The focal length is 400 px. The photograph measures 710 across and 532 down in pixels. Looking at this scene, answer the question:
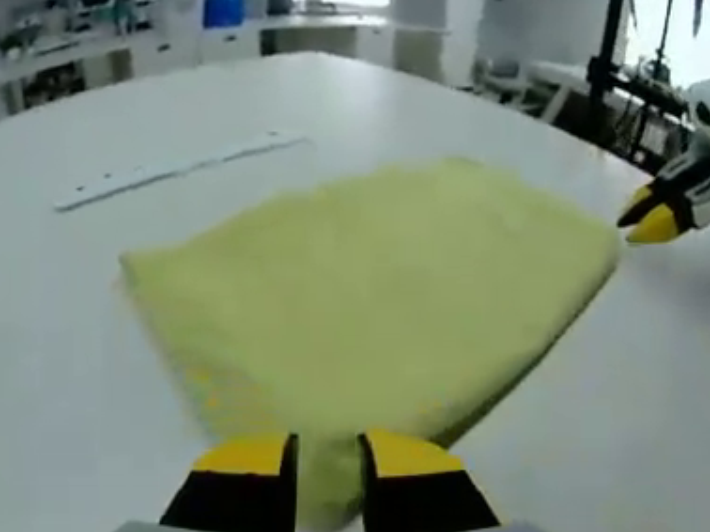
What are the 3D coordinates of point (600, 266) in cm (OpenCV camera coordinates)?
(20.0, 0.0, 28.0)

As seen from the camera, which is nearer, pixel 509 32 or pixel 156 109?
pixel 156 109

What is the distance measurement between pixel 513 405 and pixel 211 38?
7.861 feet

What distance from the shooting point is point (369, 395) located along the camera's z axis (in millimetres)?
177

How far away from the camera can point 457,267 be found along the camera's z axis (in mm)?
264

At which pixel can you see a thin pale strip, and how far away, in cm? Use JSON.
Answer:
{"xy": [179, 170], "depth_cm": 36.4}

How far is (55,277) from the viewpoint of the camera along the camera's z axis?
22.6 centimetres

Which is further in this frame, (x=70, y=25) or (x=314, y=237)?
(x=70, y=25)

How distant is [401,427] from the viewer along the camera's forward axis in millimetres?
164

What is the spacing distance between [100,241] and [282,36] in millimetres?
3436

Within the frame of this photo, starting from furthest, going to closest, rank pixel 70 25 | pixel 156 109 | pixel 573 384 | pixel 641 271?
pixel 70 25 → pixel 156 109 → pixel 641 271 → pixel 573 384

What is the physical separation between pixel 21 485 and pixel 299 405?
14.5 centimetres

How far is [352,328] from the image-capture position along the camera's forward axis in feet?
0.70

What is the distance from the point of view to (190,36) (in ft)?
6.03

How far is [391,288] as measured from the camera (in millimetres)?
243

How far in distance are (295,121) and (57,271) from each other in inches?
14.16

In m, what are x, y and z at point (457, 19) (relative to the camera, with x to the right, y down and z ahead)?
(1.084, -2.490, 3.401)

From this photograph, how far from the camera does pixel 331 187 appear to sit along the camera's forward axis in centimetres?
33.6

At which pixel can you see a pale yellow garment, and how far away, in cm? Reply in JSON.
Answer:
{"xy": [376, 294], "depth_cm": 23.7}
